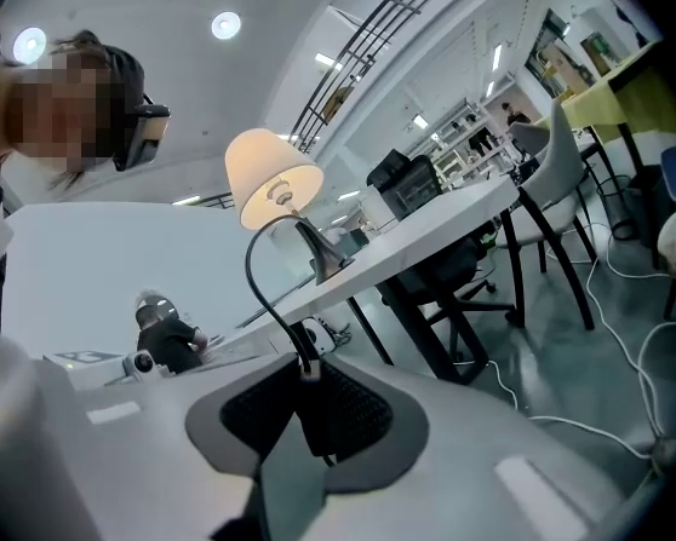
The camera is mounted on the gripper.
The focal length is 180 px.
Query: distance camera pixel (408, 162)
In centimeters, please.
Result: 102
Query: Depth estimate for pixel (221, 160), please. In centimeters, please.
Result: 433
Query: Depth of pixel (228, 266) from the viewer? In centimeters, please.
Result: 207
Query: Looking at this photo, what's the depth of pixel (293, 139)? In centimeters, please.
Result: 357
